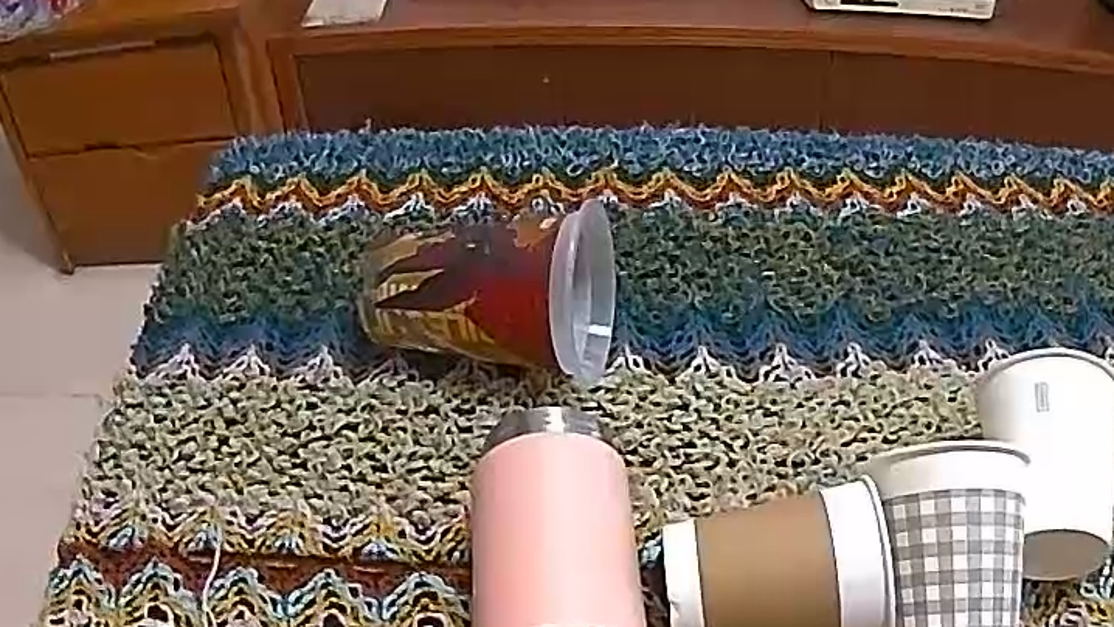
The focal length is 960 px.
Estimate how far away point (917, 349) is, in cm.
49.2
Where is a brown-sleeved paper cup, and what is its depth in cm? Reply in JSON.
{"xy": [773, 570], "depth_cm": 33.8}
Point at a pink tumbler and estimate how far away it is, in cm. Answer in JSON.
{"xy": [559, 573], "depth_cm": 33.0}
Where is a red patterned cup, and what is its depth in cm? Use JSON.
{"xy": [494, 298], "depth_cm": 43.2}
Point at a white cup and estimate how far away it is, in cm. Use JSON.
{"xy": [1052, 453], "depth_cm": 37.1}
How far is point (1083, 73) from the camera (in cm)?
139.5
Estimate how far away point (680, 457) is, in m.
0.443
